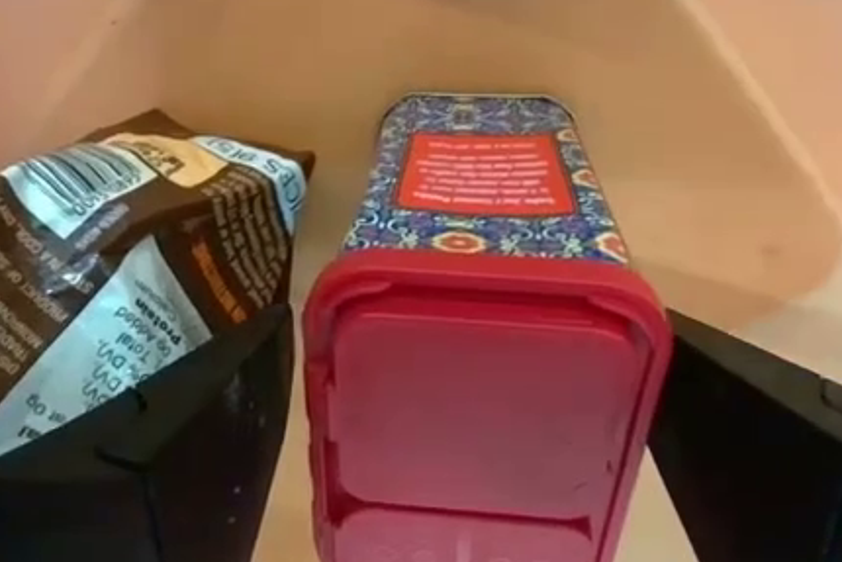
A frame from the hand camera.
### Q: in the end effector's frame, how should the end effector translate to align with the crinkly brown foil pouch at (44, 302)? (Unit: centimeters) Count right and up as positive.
(-6.7, 1.2)

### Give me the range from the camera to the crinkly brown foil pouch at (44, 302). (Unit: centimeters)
9.6

